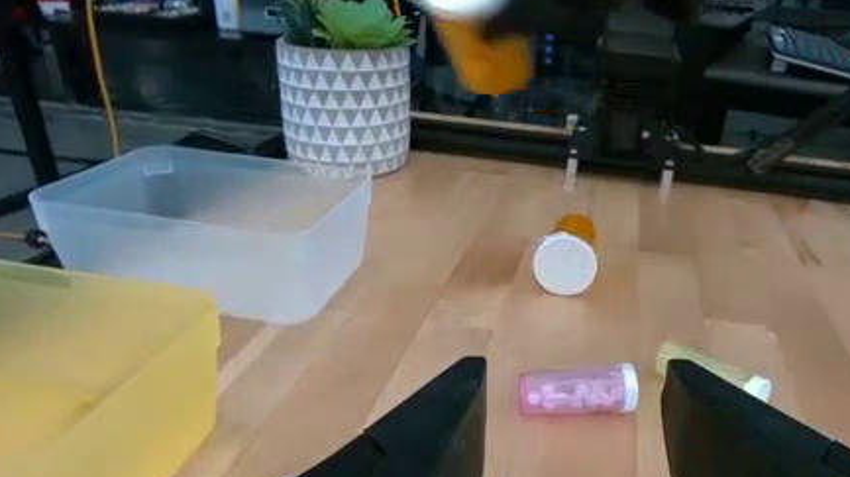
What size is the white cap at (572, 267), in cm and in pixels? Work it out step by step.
Physical size ≈ 4.6 cm
Edge pixels: (534, 255), (596, 275)
Apparent size = √((596 − 534)² + (275 − 255)²) = 65 px
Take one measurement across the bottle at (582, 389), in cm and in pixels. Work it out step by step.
Physical size ≈ 6.3 cm
Edge pixels: (519, 394), (636, 386)
Apparent size = √((636 − 519)² + (394 − 386)²) = 117 px
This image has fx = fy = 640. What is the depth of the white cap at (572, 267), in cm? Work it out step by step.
Distance = focal length × physical size / apparent size = 640 × 4.6 / 65 = 45.3 cm
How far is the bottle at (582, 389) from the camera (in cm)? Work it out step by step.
Distance = focal length × physical size / apparent size = 640 × 6.3 / 117 = 34.5 cm
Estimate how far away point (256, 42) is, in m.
1.912
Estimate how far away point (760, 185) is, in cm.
71.7
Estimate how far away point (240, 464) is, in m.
0.297
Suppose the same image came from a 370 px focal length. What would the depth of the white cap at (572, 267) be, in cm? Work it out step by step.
Distance = focal length × physical size / apparent size = 370 × 4.6 / 65 = 26.2 cm
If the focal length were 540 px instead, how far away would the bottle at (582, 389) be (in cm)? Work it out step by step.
Distance = focal length × physical size / apparent size = 540 × 6.3 / 117 = 29.1 cm
